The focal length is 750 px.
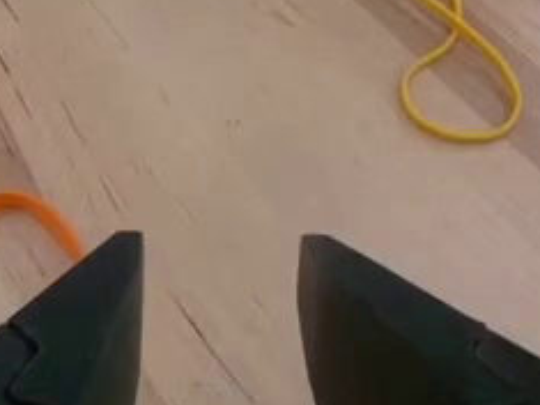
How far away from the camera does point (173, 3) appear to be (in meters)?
0.216

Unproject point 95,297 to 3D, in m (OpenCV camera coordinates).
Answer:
(-0.019, 0.010, 0.080)

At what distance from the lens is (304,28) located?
0.216 m

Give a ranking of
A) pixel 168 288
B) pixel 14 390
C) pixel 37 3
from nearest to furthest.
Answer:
pixel 14 390
pixel 168 288
pixel 37 3

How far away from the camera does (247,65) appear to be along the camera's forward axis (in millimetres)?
206

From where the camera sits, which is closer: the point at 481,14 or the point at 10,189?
the point at 10,189

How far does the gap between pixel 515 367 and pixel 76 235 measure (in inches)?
4.67

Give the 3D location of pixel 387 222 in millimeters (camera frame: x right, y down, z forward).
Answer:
(27, 4, 184)

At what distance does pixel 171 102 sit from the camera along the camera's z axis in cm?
19.5

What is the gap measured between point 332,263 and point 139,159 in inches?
3.89

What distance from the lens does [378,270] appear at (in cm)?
9.4

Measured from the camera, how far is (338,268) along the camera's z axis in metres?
0.094

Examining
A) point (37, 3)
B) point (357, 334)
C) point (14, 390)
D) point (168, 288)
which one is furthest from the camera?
point (37, 3)

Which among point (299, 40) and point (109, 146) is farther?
point (299, 40)

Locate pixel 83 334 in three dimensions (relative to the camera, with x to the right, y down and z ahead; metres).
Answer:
(-0.018, 0.013, 0.072)

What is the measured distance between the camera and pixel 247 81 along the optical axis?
0.665 feet

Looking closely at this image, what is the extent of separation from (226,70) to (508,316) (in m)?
0.093

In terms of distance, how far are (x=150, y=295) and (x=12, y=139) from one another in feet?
0.183

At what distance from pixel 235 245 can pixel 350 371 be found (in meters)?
0.089

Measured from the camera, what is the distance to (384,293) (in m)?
0.087

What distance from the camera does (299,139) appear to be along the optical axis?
7.67 inches

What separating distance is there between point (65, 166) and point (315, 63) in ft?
0.249

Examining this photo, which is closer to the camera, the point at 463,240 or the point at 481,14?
the point at 463,240
